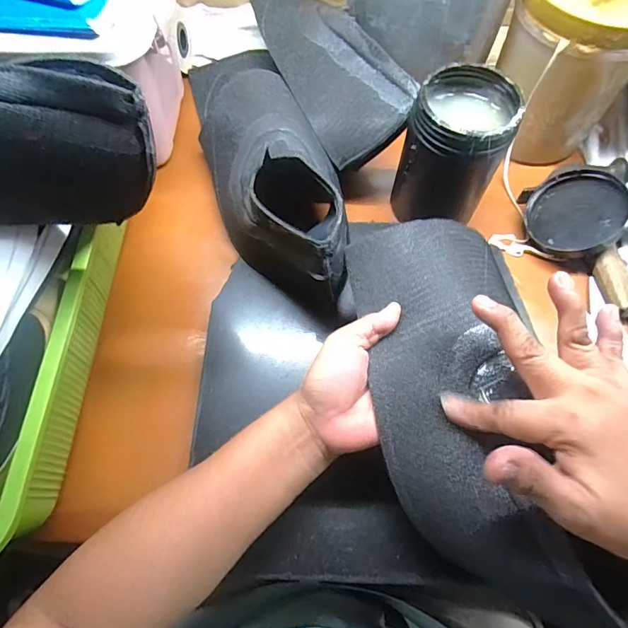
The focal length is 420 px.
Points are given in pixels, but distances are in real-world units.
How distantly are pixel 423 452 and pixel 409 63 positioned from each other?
1.375 ft

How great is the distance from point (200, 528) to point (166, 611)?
60 mm

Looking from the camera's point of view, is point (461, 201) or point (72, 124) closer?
point (72, 124)

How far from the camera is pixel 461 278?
0.324 meters

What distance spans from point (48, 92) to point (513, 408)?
1.034 feet

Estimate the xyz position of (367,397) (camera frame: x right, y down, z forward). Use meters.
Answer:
(0.039, 0.061, 0.308)

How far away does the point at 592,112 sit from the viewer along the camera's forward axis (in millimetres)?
452

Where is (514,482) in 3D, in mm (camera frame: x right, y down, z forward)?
(104, 88, 219)

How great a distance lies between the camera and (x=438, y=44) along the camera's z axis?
440 mm

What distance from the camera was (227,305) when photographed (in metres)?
0.411

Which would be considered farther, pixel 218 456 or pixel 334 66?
pixel 334 66

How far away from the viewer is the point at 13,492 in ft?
0.878

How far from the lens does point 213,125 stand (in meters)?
0.468

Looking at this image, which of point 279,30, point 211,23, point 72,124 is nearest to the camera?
point 72,124

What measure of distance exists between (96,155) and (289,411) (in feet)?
0.672

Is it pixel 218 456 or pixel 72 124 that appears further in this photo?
pixel 218 456

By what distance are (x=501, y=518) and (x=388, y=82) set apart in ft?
1.290

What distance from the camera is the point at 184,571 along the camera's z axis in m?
0.277

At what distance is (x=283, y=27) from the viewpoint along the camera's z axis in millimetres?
475

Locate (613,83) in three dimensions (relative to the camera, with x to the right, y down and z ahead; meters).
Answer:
(0.300, -0.231, 0.421)

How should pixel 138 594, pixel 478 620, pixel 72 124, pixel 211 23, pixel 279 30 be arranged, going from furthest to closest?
pixel 211 23, pixel 279 30, pixel 478 620, pixel 138 594, pixel 72 124

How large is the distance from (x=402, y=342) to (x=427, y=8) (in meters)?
0.345

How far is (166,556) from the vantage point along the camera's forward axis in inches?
10.60
